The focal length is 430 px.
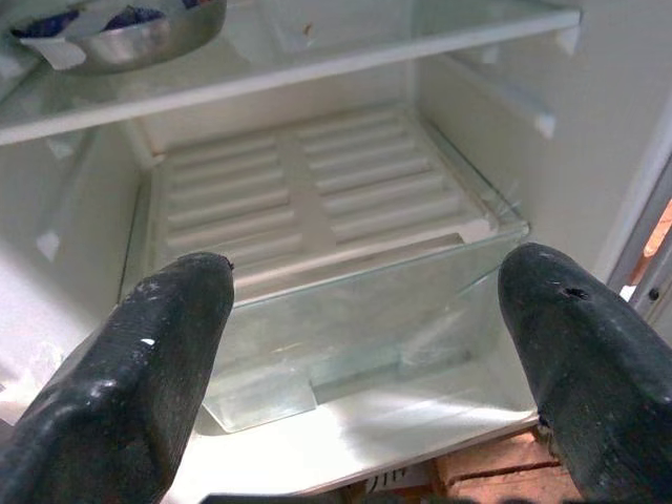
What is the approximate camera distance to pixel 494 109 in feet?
1.264

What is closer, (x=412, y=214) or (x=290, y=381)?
(x=412, y=214)

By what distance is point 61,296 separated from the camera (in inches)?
11.30

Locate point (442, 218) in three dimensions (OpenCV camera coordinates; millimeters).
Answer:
(91, -27, 369)

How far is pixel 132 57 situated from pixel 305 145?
0.758ft

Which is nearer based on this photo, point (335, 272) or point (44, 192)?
point (44, 192)

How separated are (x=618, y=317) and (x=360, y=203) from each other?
0.331 meters

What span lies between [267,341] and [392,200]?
0.175 metres

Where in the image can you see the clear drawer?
(347, 316)

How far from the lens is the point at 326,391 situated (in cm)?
49.6

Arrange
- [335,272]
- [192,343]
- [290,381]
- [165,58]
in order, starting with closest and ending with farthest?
[192,343] < [165,58] < [335,272] < [290,381]

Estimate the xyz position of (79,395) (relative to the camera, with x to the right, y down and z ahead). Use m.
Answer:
(-0.034, 0.019, 0.055)

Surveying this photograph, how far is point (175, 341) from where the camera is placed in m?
0.069

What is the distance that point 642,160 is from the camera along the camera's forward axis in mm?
257

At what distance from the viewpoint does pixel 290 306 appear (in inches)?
14.66

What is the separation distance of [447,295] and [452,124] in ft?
0.614

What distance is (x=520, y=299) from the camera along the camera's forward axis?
8.9 centimetres

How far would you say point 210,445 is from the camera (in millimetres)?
480
